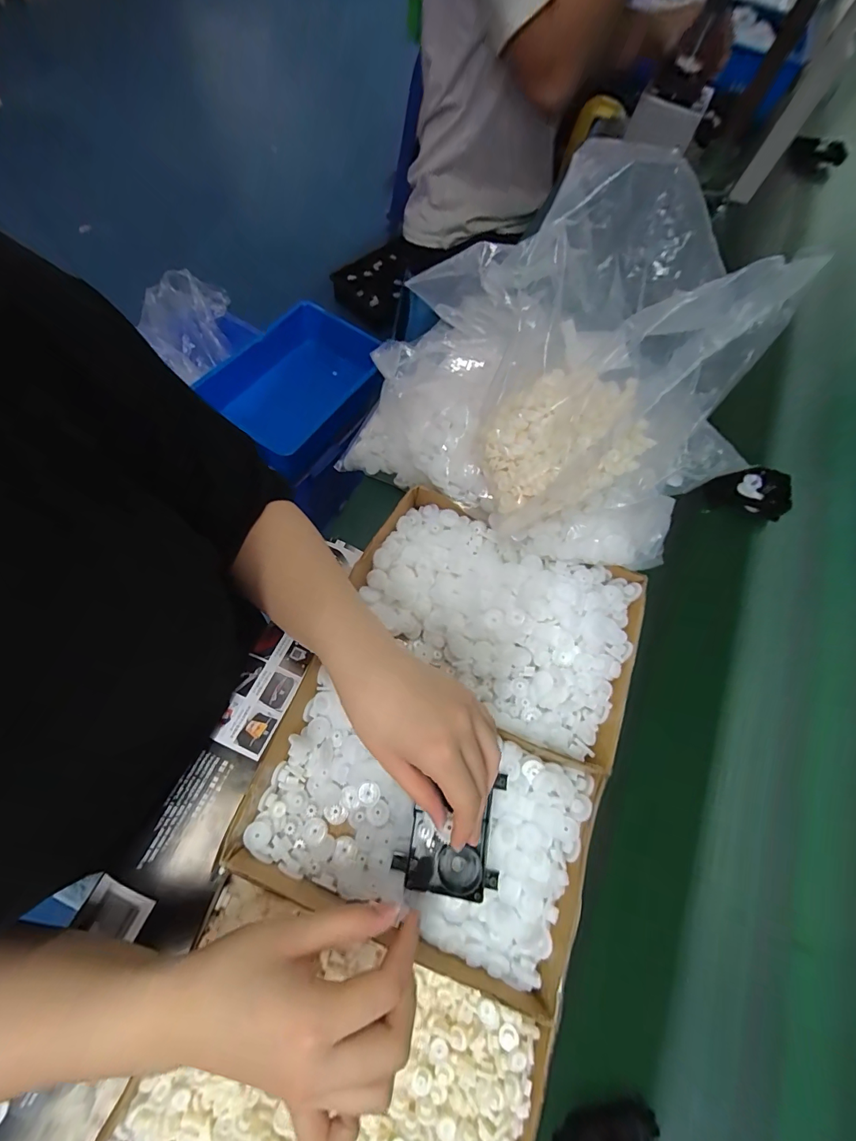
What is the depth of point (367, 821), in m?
0.322
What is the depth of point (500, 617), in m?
0.402
